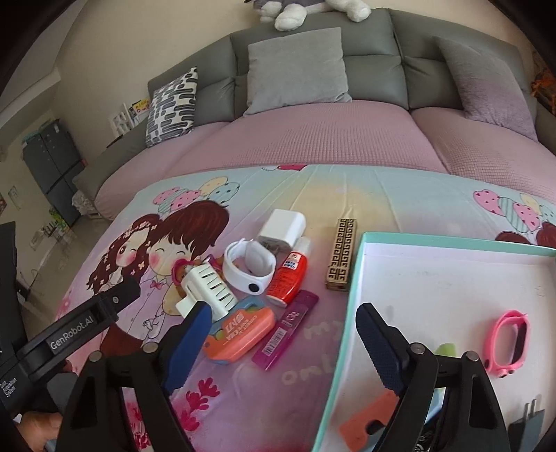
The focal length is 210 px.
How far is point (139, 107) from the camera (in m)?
1.21
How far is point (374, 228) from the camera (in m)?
0.22
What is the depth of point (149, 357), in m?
0.06
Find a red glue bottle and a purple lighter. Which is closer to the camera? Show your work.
Red glue bottle: at (284, 286), depth ≈ 19.0 cm
Purple lighter: at (277, 341), depth ≈ 16.6 cm
Compare the depths: 16.6 < 19.0
Closer: purple lighter
